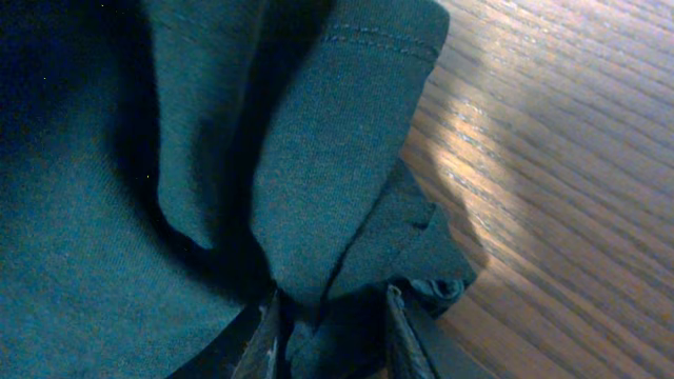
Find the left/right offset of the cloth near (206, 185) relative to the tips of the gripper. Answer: Estimate: 3.7 centimeters to the left.
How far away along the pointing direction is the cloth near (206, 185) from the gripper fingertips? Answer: Approx. 1.9 centimeters.
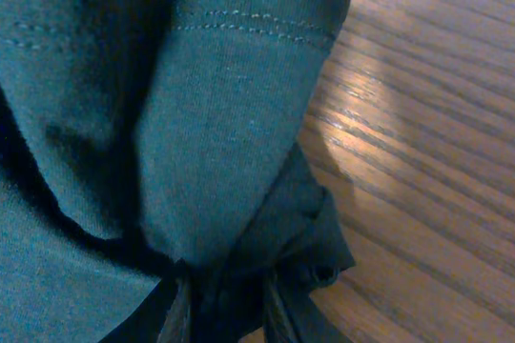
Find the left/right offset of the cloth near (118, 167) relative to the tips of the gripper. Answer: Estimate: 3.6 centimeters to the left.
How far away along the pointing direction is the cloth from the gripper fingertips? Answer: Approx. 1.9 centimeters.
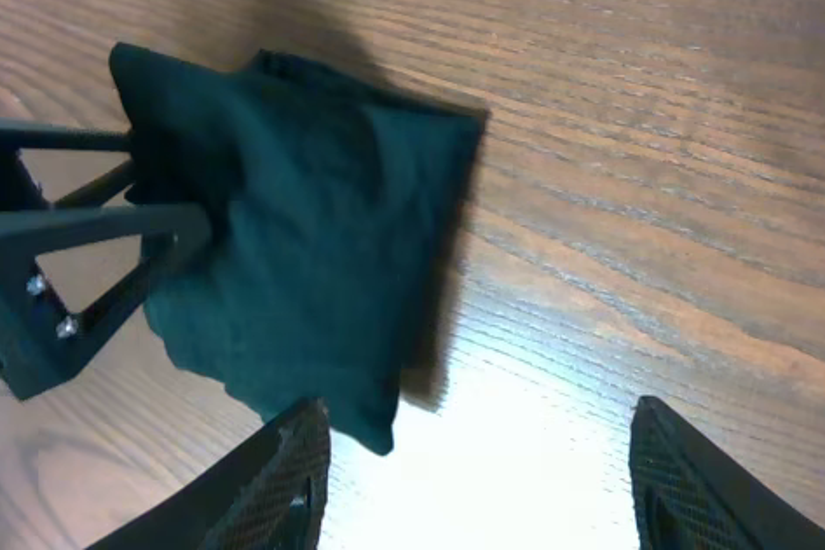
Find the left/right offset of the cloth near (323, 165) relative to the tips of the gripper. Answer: Estimate: 7.0 centimeters to the left.
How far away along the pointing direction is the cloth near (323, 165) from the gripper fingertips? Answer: Approx. 16.9 centimeters.
